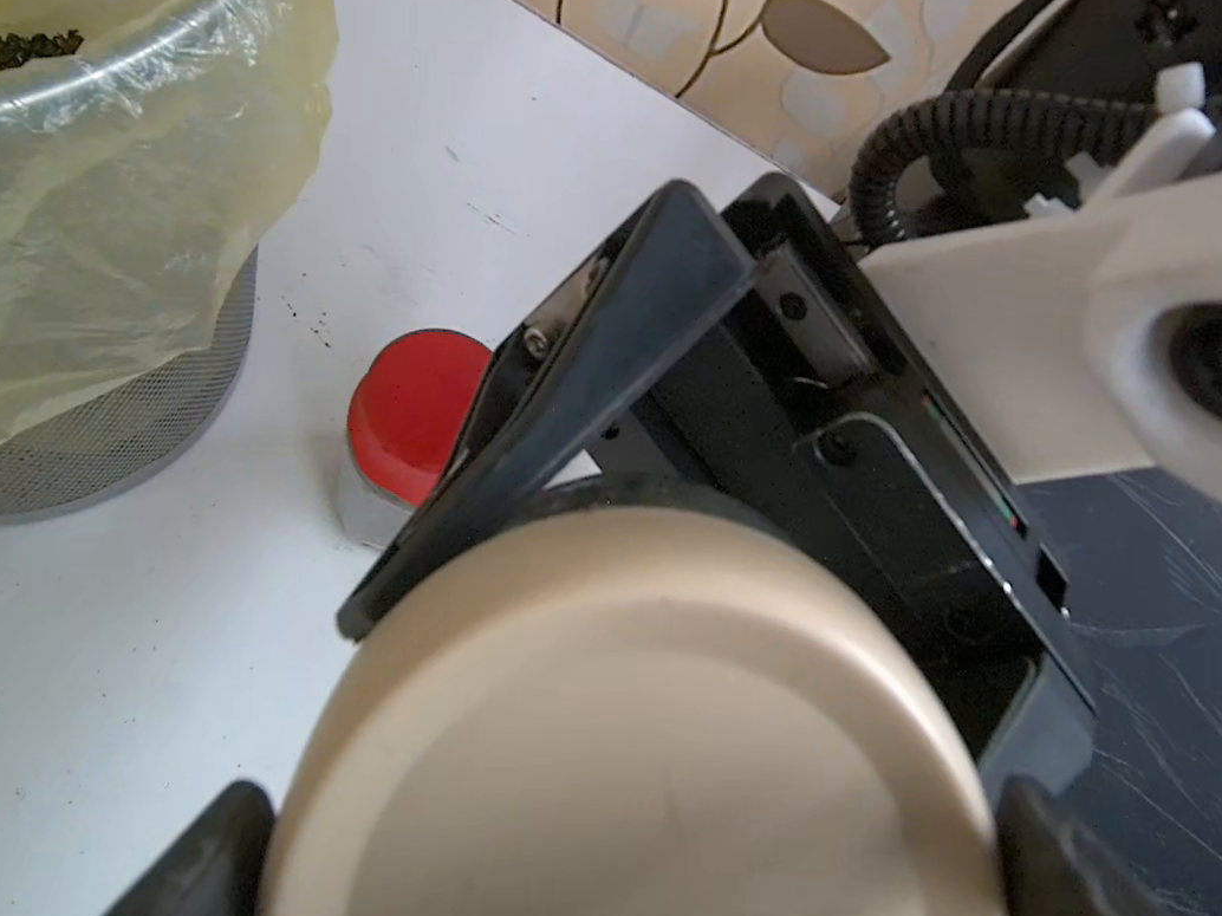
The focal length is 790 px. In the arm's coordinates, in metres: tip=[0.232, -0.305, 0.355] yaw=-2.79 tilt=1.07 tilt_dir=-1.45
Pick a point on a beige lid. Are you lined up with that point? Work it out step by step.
Beige lid: pixel (634, 809)
Where the gripper would land if lowered straight down: (636, 823)
Offset right in the picture ≈ -0.006 m
Offset up in the picture ≈ 0.000 m
Picture right, in the arm's axes = (cos(yaw), sin(yaw)) = (cos(-2.79), sin(-2.79)) = (-0.939, -0.344)
Picture up, in the arm's axes = (-sin(yaw), cos(yaw)) = (0.344, -0.939)
Move = offset right × picture right + offset up × picture up = -0.006 × (-0.939, -0.344) + 0.000 × (0.344, -0.939) = (0.006, 0.002) m
Target = tip + move = (0.232, -0.305) + (0.006, 0.002) = (0.238, -0.303) m
Length of the move = √(0.006² + 0.002²) = 0.006 m
Lined up (within 0.02 m)? 0.006 < 0.02, so yes
